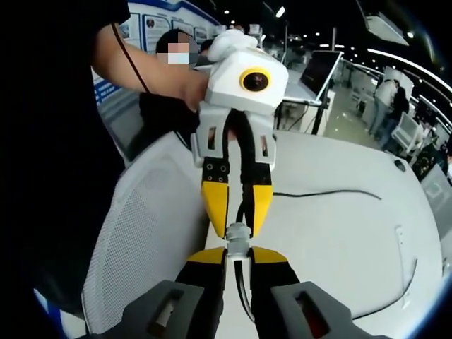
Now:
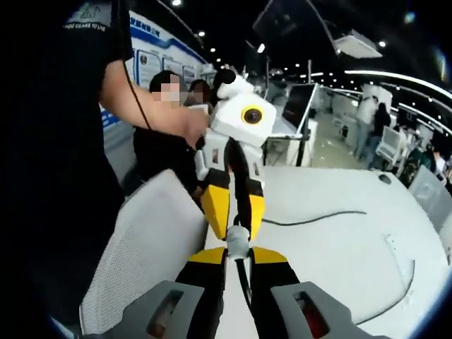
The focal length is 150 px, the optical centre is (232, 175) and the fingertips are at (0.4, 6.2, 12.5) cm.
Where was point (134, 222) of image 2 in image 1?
[134, 193]
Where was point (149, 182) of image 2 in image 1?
[151, 147]
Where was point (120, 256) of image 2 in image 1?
[120, 231]
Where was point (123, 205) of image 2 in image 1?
[122, 175]
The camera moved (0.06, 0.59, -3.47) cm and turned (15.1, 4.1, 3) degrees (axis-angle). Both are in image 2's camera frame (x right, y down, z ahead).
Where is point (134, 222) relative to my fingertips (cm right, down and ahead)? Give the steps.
Same point in image 1: (134, 193)
Lens distortion: too large to triangulate
Estimated depth ≈ 22.7 cm
Right of the camera ≈ -18.5 cm
Down from the camera ≈ 8.9 cm
From the fingertips = (right, down, depth) − fingertips = (-18.5, 8.9, 22.7) − (0.4, 6.2, 12.5) = (-18.9, 2.7, 10.2) cm
Between the fingers? no
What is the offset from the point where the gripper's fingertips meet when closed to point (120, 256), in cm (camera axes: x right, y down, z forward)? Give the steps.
Same point in image 1: (120, 231)
Lens distortion: too large to triangulate
Estimated depth ≈ 17.0 cm
Right of the camera ≈ -18.8 cm
Down from the camera ≈ 13.5 cm
From the fingertips = (right, down, depth) − fingertips = (-18.8, 13.5, 17.0) − (0.4, 6.2, 12.5) = (-19.2, 7.3, 4.5) cm
Between the fingers? no
